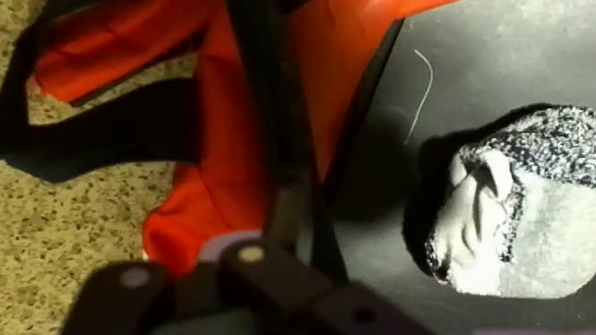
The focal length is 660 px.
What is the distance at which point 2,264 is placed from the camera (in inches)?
13.81

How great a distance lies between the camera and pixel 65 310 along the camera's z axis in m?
0.356

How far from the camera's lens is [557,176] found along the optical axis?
10.97 inches

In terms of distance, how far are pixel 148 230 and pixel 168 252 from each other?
0.59 inches

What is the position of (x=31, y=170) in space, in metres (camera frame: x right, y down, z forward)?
(-0.092, 0.001, 0.241)

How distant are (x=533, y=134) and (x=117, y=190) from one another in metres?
0.204

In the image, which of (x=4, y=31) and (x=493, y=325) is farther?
(x=493, y=325)

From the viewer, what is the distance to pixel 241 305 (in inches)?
4.44

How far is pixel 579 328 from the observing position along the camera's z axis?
0.351 m

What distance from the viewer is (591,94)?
0.317 m

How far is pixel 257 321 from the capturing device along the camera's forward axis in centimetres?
11.1

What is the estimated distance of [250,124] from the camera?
0.839 feet

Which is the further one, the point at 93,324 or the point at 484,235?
the point at 484,235

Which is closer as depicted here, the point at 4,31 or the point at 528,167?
the point at 528,167

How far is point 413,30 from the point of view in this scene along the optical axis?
0.313 m

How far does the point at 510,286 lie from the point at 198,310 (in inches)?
8.55

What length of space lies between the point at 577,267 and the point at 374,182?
106 mm

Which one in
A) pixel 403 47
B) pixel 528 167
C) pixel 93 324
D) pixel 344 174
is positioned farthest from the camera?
pixel 344 174

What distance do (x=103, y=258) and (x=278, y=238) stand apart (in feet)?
0.801

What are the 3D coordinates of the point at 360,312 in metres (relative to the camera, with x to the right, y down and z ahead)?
(0.009, 0.020, 0.094)

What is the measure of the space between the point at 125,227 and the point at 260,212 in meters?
0.116

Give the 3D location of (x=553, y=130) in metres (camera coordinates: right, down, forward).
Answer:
(0.116, -0.017, 0.288)

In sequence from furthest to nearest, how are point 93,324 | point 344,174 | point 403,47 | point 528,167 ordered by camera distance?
point 344,174
point 403,47
point 528,167
point 93,324
